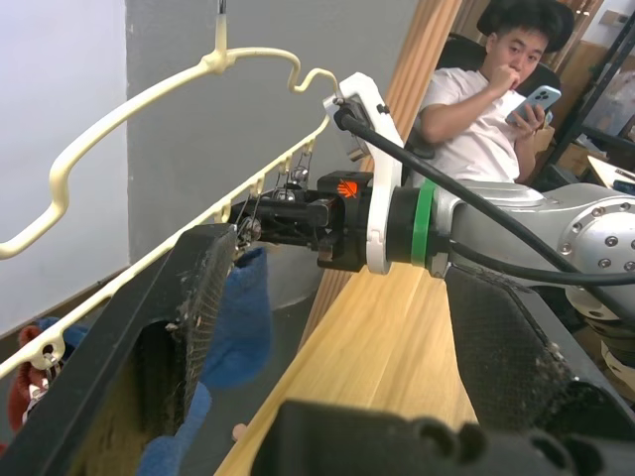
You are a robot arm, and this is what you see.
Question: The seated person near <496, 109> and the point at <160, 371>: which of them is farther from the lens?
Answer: the seated person near <496, 109>

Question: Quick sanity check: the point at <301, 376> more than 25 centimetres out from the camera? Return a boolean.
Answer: true

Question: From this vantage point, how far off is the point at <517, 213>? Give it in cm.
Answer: roughly 21.9 centimetres

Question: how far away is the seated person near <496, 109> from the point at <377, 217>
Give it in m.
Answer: roughly 1.017 metres

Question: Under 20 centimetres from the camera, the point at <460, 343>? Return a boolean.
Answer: true

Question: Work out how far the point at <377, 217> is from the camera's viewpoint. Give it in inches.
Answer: roughly 9.1 inches

